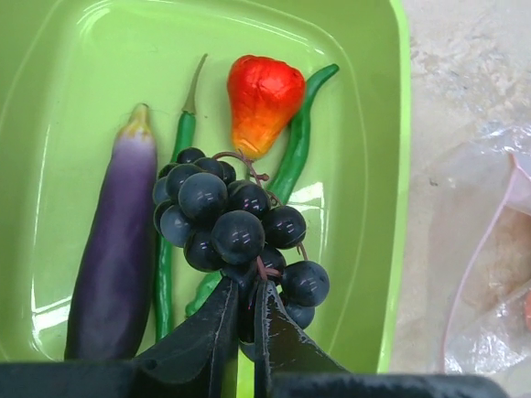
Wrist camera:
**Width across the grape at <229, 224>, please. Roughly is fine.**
2 centimeters.

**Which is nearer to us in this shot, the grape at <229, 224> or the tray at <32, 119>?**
The grape.

